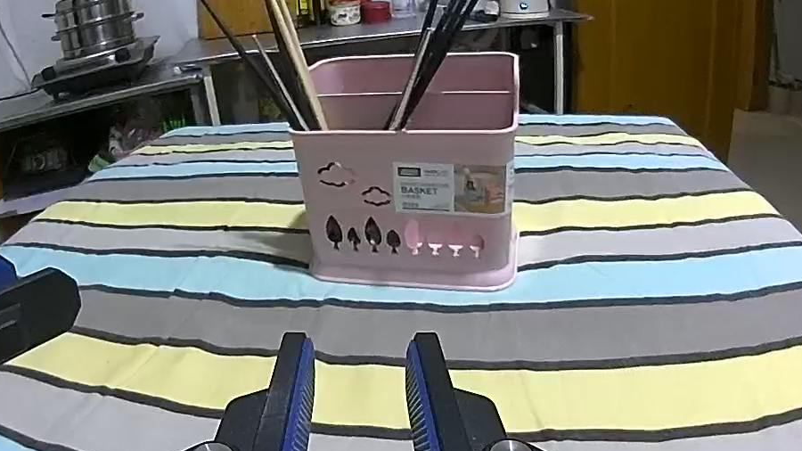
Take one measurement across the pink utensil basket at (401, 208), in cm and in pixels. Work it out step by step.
Real size ≈ 13.7 cm
Opposite edges: (299, 171), (511, 171)
Apparent size = 511 - 299 = 212 px
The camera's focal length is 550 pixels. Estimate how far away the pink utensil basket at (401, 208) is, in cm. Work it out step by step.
Distance = focal length × real size / apparent size = 550 × 13.7 / 212 = 35.5 cm
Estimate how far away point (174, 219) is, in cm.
50.0
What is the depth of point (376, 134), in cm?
33.1
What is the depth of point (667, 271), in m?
0.33
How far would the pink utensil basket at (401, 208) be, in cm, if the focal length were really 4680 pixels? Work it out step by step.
Distance = focal length × real size / apparent size = 4680 × 13.7 / 212 = 302.4 cm
